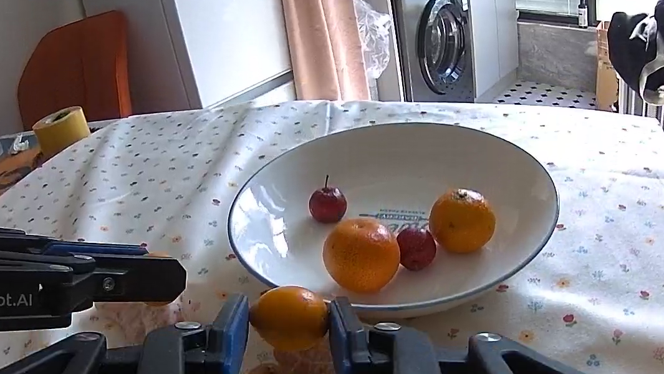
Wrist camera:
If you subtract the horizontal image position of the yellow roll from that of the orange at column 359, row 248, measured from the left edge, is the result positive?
yes
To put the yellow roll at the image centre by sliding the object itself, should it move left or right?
right
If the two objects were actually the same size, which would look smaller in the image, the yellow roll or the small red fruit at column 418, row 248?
the yellow roll
